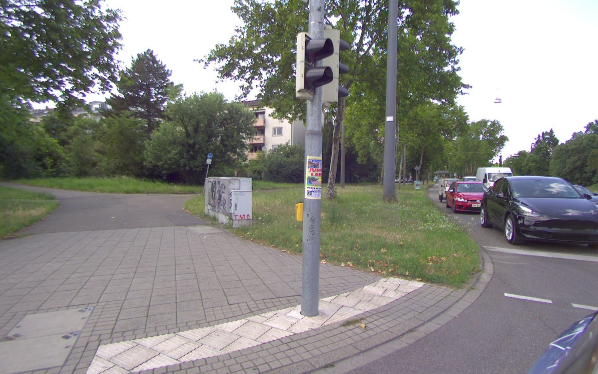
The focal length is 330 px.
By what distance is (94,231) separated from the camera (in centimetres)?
885

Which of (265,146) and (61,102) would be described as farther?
(265,146)

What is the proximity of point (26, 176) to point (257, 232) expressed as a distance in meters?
37.1

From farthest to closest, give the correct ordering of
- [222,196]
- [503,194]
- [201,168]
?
[201,168] > [222,196] > [503,194]

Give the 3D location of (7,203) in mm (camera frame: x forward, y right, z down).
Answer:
(13294, -11796, 664)

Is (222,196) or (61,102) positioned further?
(61,102)

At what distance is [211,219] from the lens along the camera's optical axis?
11.2 meters

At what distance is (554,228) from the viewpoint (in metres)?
7.21

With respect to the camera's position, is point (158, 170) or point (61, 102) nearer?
point (61, 102)

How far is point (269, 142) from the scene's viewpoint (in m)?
54.4

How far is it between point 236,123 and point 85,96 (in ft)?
56.7

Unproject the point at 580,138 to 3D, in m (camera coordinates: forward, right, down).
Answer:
(56.41, 47.31, -7.82)

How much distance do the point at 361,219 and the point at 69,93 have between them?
1448 cm

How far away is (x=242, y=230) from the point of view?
871 cm

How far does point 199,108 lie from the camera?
90.9ft

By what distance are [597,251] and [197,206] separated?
12.7 m

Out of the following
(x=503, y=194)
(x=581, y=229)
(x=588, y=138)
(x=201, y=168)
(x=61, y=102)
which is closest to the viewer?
(x=581, y=229)

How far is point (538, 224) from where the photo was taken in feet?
24.2

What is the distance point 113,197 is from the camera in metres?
18.8

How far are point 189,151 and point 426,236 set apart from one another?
23.5 meters

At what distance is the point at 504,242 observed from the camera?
8.12m

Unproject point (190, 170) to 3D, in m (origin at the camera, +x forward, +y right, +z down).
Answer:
(30.40, -9.97, -1.44)

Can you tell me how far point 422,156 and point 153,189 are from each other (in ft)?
157
